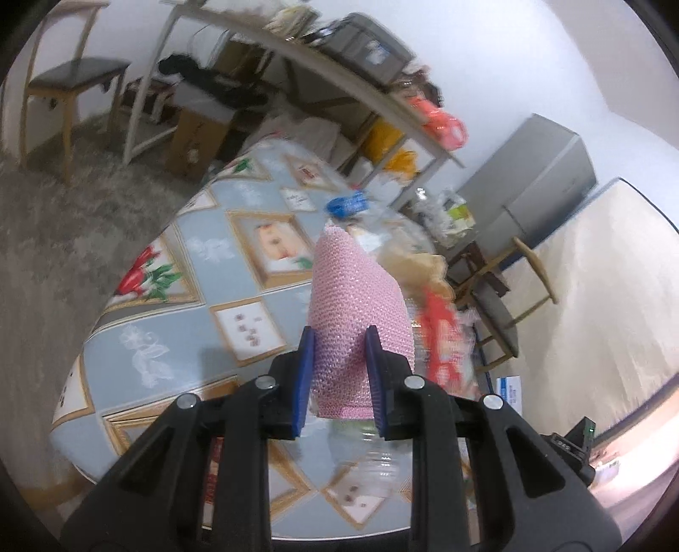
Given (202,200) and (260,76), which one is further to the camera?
(260,76)

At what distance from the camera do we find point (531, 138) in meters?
1.476

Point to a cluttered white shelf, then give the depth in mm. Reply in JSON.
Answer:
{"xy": [339, 80], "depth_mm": 618}

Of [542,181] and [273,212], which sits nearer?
[273,212]

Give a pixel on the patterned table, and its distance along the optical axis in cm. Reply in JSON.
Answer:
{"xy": [238, 254], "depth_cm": 30.8}

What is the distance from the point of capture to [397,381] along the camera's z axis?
7.9 cm

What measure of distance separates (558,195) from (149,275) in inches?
89.65

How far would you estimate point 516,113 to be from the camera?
5.123ft

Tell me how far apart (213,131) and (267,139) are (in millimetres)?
476

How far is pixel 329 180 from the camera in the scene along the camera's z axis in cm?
64.7

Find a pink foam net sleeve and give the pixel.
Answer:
(356, 314)

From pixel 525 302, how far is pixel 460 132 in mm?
1293

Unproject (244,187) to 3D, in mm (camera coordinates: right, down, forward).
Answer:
(-161, -138, 399)

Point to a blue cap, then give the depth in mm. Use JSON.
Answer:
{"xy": [347, 203], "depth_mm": 514}

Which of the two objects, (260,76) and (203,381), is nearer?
(203,381)

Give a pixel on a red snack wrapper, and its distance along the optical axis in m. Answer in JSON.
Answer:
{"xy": [441, 335], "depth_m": 0.308}

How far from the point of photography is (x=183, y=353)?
0.193m

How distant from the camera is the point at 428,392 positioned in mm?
70

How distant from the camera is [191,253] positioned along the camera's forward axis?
261 millimetres

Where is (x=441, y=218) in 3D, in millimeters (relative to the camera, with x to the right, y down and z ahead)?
(648, -331, 1576)

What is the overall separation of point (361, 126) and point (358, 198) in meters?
1.163

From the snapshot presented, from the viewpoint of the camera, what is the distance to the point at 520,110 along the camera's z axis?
1.531 meters
